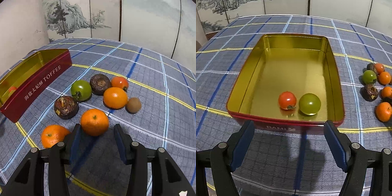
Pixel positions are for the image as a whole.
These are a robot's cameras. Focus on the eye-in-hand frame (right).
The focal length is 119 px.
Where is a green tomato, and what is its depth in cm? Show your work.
Location: (310, 103)
Opposite edges: (298, 104), (321, 104)
Span in pixels = 321 - 298 = 23 px
True span: about 3.6 cm
Distance = focal length * true span / span in pixels = 119 * 3.6 / 23 = 18.6 cm
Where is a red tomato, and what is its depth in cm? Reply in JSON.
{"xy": [287, 100], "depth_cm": 19.5}
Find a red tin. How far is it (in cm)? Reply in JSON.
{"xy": [336, 94], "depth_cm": 19.7}
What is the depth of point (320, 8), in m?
0.738
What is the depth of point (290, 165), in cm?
15.1
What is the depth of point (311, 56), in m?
0.304
